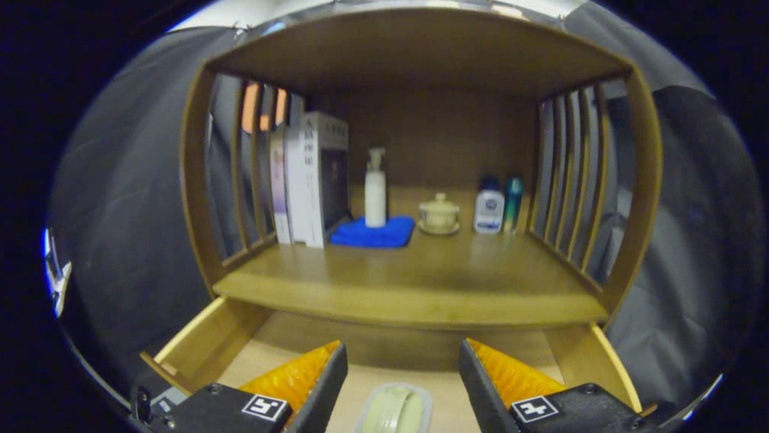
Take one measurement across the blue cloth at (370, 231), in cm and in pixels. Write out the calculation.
Real size ≈ 14.2 cm
Edges: (335, 231), (411, 231)
Size in the image = 411 - 335 = 76 px
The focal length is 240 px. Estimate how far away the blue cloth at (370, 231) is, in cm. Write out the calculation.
Distance from the camera = focal length * real size / size in the image = 240 * 14.2 / 76 = 44.8 cm
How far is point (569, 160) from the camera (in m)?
0.316
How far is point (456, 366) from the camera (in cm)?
28.7
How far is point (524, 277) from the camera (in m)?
0.319
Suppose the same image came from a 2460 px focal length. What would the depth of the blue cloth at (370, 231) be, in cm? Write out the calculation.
Distance from the camera = focal length * real size / size in the image = 2460 * 14.2 / 76 = 459.6 cm
